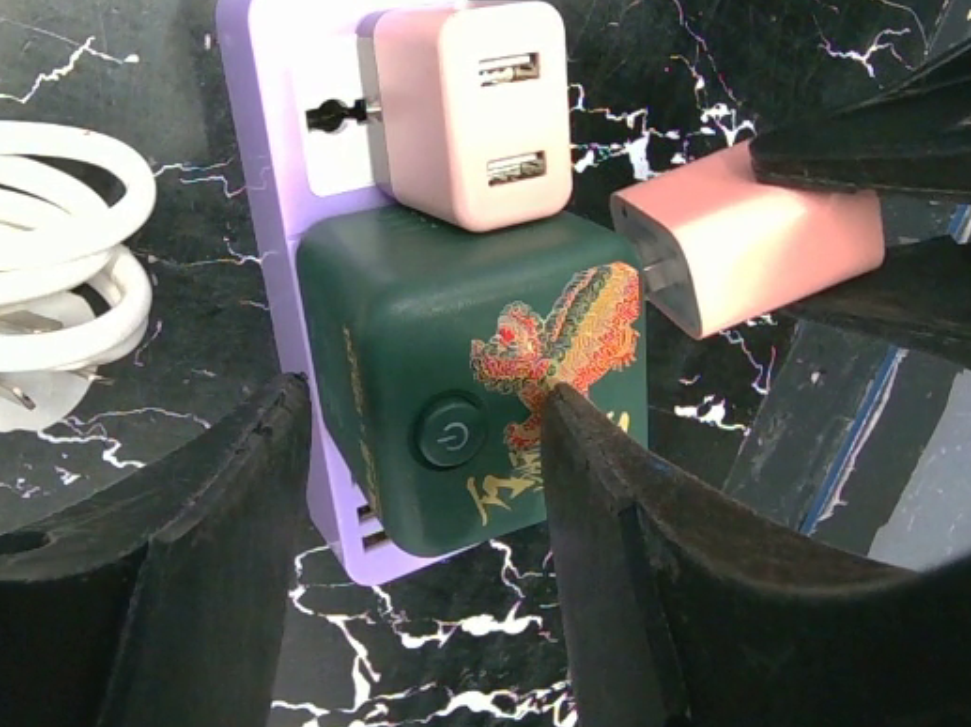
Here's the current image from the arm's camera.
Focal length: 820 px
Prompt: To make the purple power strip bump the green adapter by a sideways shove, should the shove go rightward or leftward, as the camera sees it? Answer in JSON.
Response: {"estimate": "rightward"}

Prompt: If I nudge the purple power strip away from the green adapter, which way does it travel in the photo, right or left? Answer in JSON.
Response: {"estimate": "left"}

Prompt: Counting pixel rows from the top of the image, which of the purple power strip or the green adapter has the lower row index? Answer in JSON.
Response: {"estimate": "the purple power strip"}

